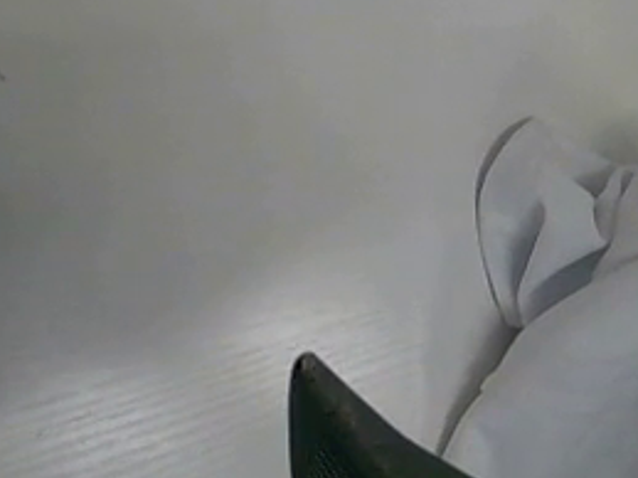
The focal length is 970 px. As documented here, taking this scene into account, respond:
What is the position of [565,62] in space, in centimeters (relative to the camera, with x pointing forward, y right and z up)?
(37.7, 8.9, 6.5)

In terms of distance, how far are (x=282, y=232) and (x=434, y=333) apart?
3.21 inches

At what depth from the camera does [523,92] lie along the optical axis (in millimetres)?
365

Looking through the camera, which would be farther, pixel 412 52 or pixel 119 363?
pixel 412 52

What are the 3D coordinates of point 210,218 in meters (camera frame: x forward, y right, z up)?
(0.292, -0.033, 0.006)

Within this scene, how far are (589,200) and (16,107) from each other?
0.21 metres

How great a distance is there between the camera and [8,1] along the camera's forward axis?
241 mm

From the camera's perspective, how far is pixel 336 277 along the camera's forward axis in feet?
1.07

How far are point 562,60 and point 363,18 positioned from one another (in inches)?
3.82

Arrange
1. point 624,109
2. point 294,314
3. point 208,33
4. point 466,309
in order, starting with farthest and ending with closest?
1. point 624,109
2. point 466,309
3. point 294,314
4. point 208,33

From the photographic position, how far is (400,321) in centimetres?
34.8

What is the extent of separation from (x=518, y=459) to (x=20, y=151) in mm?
231

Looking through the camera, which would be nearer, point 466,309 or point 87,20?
point 87,20

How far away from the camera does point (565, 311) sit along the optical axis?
357 millimetres

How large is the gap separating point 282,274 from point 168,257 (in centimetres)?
4.3

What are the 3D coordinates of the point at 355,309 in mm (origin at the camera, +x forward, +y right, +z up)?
(334, 12, -24)

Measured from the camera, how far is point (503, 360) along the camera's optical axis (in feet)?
1.22

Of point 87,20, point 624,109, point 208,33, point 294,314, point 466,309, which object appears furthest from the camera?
point 624,109

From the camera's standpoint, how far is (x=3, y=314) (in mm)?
256

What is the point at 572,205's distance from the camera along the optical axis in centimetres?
36.4

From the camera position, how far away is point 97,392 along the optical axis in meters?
0.28

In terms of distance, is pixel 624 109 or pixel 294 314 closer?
pixel 294 314

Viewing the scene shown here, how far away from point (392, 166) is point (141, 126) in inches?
3.78
